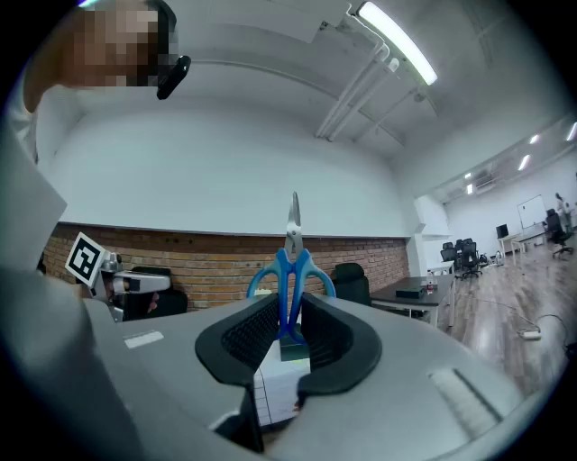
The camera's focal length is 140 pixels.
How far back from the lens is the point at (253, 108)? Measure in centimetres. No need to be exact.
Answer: about 134 centimetres
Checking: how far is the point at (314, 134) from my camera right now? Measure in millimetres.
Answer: about 1594 millimetres
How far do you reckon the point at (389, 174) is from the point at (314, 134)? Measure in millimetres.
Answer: about 1757 millimetres
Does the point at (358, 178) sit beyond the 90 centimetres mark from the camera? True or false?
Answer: true
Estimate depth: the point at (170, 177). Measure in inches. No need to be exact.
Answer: about 33 inches
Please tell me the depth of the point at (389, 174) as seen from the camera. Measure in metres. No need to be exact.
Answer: about 2.21 metres
